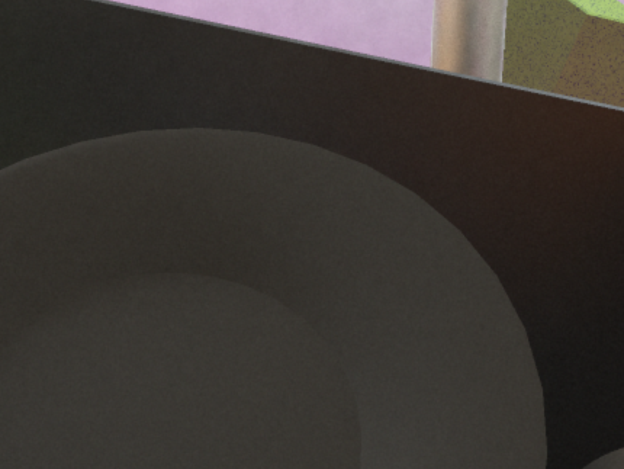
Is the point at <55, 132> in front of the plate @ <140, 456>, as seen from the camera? No.
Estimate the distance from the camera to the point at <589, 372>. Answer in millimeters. 625 millimetres.
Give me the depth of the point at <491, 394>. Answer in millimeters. 285 millimetres.
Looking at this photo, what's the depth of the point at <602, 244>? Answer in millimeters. 586 millimetres.
